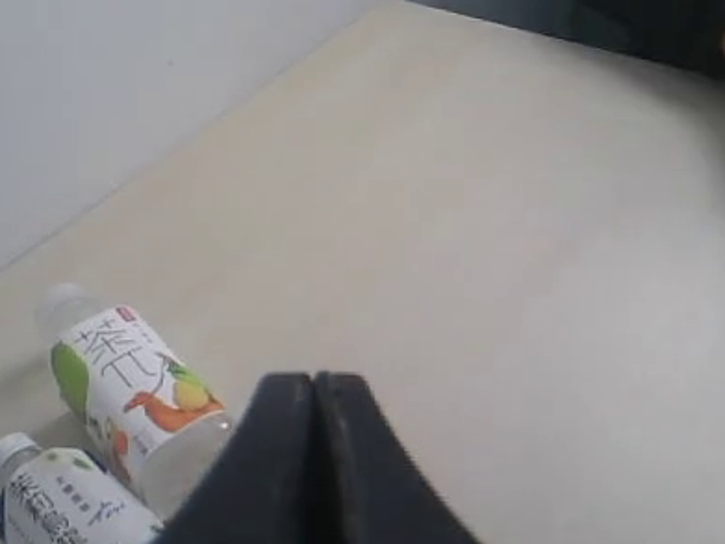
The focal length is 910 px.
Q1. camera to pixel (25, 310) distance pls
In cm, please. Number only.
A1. 65.0

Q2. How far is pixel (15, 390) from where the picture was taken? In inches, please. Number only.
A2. 23.3

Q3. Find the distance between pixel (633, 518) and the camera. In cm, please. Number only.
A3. 51.3

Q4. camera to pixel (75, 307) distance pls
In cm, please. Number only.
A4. 56.5

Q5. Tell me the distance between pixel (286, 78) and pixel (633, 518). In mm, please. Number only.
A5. 538

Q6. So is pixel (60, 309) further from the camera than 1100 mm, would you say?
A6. No.

